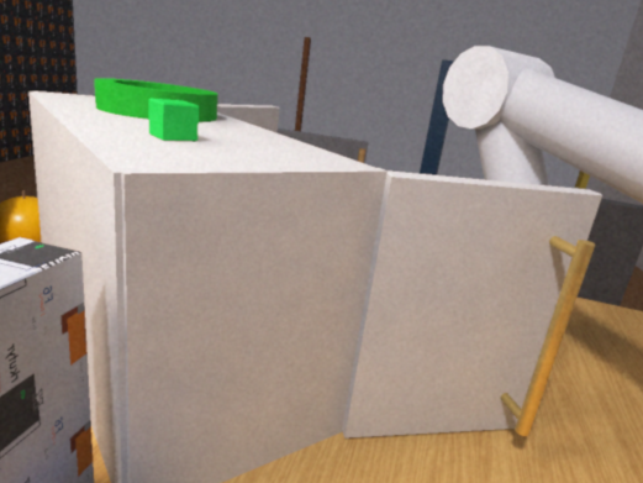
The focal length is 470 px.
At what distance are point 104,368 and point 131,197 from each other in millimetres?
128

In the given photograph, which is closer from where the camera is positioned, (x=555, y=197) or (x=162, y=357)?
(x=162, y=357)

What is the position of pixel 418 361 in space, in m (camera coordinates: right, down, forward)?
(0.076, 0.093, 0.365)

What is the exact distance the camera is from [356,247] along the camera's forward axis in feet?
1.058

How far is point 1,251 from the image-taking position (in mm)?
230

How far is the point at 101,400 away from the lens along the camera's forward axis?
312 mm

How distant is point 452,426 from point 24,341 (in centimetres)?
32.6

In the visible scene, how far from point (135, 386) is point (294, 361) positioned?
4.19 inches

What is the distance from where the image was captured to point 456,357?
14.60 inches

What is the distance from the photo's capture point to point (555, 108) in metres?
0.416

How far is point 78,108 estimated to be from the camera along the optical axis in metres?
0.410

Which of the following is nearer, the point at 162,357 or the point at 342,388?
the point at 162,357

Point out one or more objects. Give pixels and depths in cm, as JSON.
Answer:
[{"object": "block", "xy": [173, 120], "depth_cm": 31.2}]

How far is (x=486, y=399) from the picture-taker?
394 millimetres

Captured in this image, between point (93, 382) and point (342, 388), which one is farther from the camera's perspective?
point (342, 388)

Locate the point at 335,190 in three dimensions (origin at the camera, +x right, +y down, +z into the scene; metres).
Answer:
(0.009, -0.031, 0.295)

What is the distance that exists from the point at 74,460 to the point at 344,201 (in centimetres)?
21.8

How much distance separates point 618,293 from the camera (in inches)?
93.99
